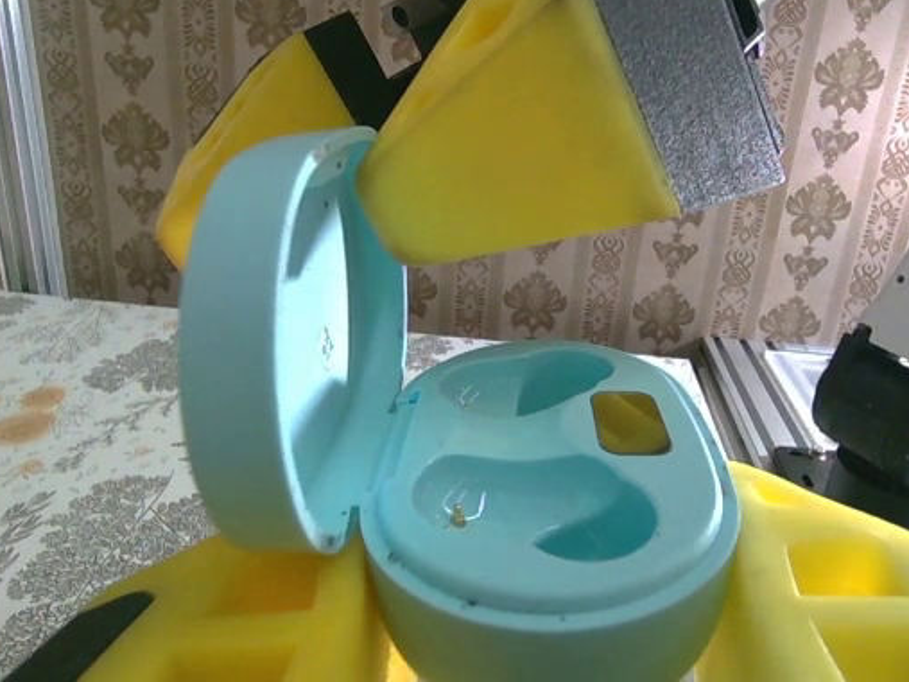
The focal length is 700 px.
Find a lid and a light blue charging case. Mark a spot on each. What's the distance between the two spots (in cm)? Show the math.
Lid: pixel (259, 429), depth ≈ 5.9 cm
Light blue charging case: pixel (538, 555), depth ≈ 6.2 cm
Difference in the image plane ≈ 2.6 cm
Depth difference = 6.2 - 5.9 = 0.3 cm
Total distance = √(difference in the image plane² + depth difference²) = √(2.6² + 0.3²) = 2.6 cm
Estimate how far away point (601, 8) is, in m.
0.084
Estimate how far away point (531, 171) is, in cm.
8.8
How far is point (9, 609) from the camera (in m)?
0.366
